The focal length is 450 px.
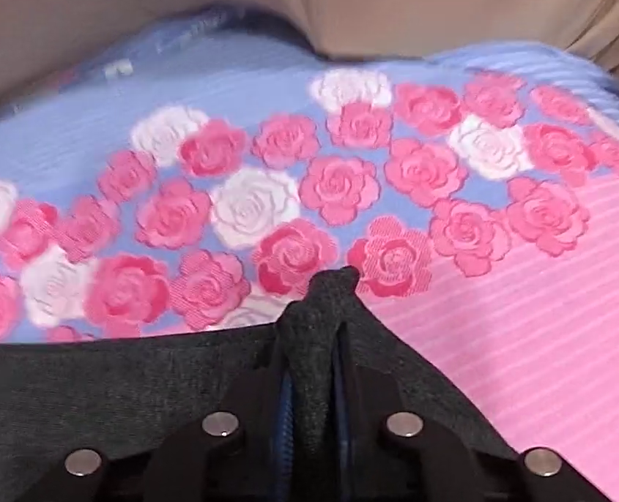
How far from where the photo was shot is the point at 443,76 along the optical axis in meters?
0.215

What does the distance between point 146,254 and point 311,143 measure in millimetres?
87

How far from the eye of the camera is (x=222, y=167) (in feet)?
0.653

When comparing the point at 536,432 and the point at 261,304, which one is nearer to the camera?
the point at 536,432

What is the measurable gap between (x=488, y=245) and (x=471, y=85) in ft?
0.318

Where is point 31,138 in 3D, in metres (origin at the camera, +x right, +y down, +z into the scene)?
(-0.172, -0.067, 0.235)

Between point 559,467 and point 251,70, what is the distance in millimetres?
233

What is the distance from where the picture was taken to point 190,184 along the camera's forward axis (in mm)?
196

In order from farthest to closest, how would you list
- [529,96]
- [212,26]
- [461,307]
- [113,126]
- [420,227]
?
[212,26], [113,126], [529,96], [420,227], [461,307]

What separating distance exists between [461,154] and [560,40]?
14.9cm

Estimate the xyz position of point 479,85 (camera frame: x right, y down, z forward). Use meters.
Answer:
(0.086, -0.084, 0.208)

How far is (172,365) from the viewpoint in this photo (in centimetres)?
14.3

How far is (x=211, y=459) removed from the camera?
2.89 inches

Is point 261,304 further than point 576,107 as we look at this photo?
No

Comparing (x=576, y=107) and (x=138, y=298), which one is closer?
(x=138, y=298)

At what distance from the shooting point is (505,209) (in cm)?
16.7

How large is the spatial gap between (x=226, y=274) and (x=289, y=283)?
0.025 m

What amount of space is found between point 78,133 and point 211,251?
12.4 cm

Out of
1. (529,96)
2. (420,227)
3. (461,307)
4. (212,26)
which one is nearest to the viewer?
(461,307)

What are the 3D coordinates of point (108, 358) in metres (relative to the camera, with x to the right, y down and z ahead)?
(-0.072, 0.039, 0.148)

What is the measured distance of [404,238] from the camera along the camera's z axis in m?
0.169

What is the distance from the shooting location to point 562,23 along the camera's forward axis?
9.14 inches

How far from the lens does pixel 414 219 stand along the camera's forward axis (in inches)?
6.81
